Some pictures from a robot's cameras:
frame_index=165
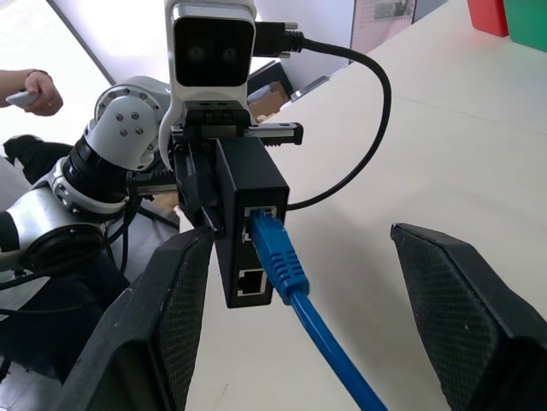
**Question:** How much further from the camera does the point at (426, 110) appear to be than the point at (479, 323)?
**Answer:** 34.7 cm

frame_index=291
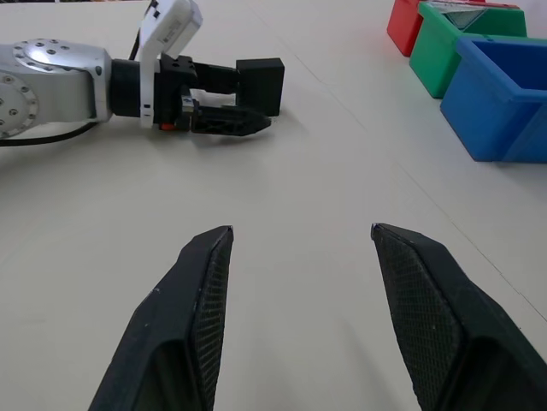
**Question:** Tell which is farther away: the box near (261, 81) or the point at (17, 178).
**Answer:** the box near (261, 81)

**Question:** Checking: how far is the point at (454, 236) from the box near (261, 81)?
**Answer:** 22.0 cm

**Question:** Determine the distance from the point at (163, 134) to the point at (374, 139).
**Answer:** 21.2 cm

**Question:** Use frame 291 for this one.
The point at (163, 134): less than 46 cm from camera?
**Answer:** yep

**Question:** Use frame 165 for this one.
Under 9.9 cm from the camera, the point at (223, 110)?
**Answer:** nope

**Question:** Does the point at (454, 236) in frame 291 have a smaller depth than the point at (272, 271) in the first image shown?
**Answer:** nope

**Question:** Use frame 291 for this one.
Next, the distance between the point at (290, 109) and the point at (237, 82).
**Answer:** 7.2 cm

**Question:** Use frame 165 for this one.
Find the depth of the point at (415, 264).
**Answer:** 8.8 cm

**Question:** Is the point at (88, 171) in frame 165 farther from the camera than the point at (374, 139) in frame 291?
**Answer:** nope

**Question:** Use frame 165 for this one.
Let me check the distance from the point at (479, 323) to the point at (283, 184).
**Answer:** 8.4 cm

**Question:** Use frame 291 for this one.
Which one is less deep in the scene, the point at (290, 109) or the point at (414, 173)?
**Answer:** the point at (414, 173)

